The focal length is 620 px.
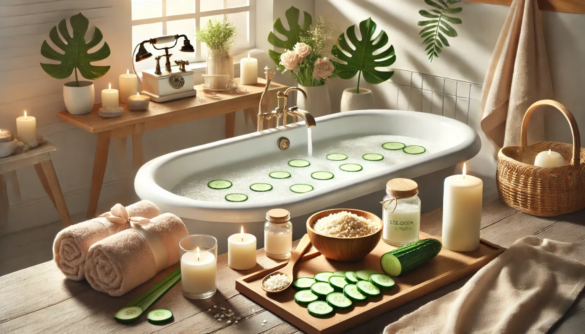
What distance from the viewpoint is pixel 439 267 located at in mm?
1910

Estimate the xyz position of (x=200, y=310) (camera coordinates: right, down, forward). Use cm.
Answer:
(-26, 40, 174)

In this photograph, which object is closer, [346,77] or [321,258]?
[321,258]

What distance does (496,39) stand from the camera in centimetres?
348

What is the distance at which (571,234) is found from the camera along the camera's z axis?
2283 mm

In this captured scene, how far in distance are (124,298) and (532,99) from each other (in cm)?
238

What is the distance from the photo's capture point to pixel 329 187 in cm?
248

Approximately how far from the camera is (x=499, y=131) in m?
3.51

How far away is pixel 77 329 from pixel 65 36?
6.41 ft

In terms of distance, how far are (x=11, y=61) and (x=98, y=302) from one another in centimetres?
185

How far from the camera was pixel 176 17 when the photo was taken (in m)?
3.94

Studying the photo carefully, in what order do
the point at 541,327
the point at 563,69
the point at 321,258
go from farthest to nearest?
1. the point at 563,69
2. the point at 321,258
3. the point at 541,327

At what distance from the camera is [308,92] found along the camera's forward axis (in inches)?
156

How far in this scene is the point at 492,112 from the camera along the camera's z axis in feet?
11.1

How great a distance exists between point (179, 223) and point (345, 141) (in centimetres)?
180

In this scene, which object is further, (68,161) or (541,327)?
(68,161)

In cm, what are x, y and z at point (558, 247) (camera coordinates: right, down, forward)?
(89, 27, 208)

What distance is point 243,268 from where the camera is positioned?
6.45ft

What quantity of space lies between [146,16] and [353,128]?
1.46 meters

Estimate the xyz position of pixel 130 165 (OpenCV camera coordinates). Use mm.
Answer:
(-977, -9, 3771)

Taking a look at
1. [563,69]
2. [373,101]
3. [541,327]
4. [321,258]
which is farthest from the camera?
[373,101]

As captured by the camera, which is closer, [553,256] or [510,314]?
[510,314]

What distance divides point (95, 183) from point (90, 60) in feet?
2.13
